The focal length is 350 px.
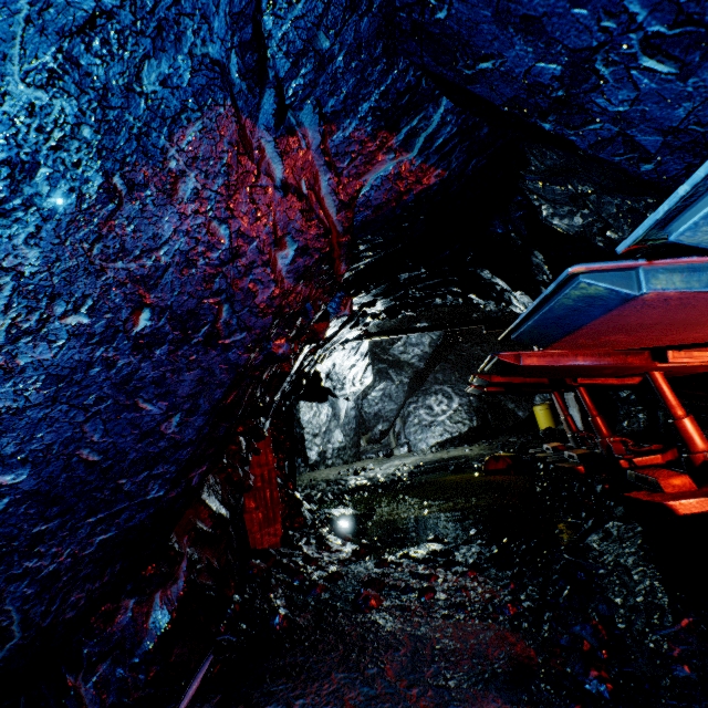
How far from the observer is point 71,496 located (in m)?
1.89

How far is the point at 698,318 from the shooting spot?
233 centimetres

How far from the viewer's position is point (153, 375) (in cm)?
181

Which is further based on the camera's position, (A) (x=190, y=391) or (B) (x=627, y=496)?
(B) (x=627, y=496)

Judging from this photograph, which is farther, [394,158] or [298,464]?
[298,464]

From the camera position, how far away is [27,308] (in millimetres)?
1314

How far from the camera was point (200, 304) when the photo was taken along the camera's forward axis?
69.4 inches

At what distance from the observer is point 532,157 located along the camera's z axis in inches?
91.7

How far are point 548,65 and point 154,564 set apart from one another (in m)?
3.64

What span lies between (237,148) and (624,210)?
99.0 inches

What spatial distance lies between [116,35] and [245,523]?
5.42 metres

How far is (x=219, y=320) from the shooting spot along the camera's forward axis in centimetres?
188

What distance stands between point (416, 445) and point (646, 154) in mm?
15724

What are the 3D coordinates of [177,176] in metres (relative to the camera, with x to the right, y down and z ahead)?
(-0.70, -0.70, 1.40)

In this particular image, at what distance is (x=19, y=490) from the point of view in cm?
169

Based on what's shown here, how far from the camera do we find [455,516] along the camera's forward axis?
21.0 feet

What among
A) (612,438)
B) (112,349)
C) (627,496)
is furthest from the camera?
(612,438)

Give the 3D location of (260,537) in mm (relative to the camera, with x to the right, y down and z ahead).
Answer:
(-1405, 2752, 5320)

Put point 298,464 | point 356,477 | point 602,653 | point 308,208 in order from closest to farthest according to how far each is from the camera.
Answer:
point 308,208 < point 602,653 < point 356,477 < point 298,464

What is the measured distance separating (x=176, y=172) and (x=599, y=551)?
492cm

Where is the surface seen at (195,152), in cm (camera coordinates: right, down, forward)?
(-63, -80, 139)

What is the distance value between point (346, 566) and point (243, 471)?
193 cm

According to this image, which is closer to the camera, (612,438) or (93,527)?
(93,527)
